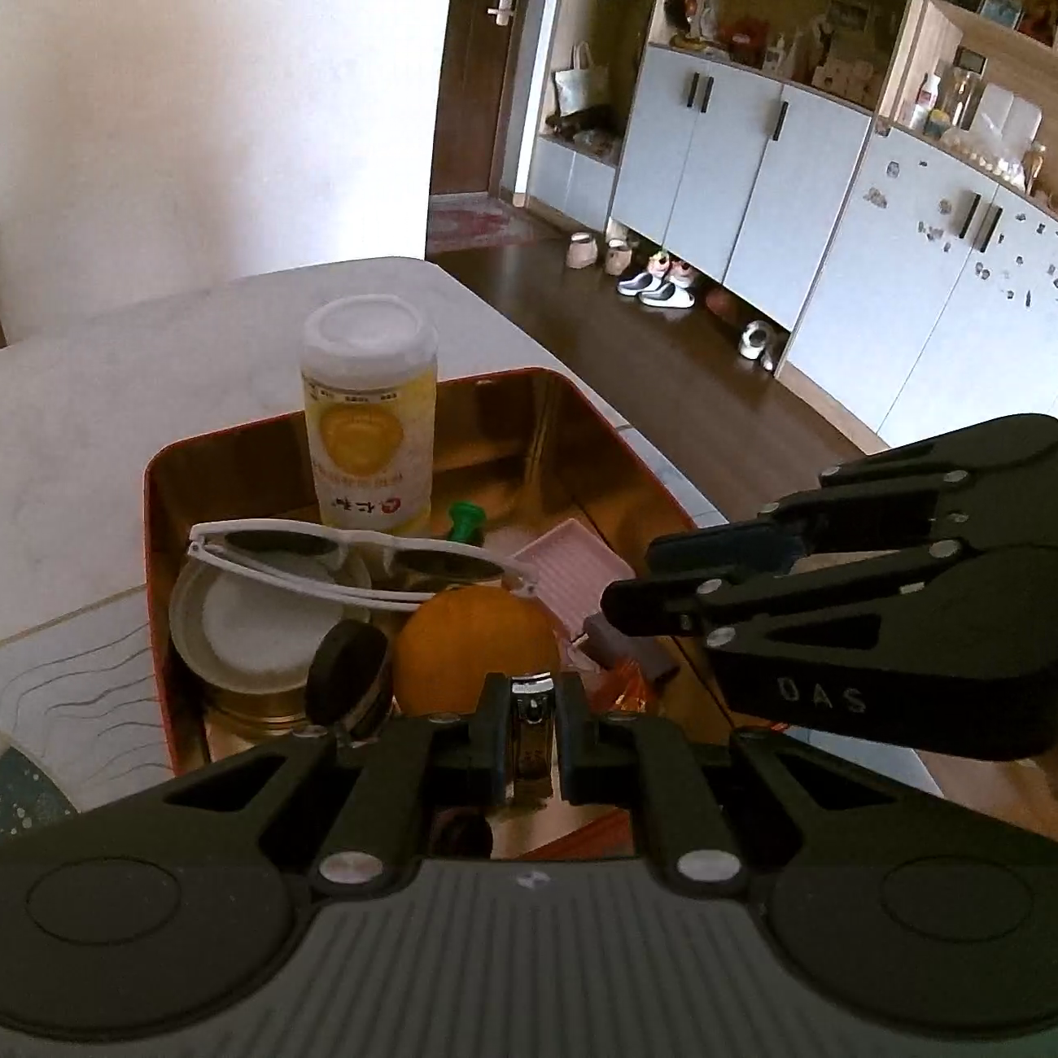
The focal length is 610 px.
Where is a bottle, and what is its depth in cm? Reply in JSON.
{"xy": [367, 351], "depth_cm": 17.0}
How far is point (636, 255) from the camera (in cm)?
228.8
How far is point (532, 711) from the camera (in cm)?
12.7
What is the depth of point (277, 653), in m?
0.20
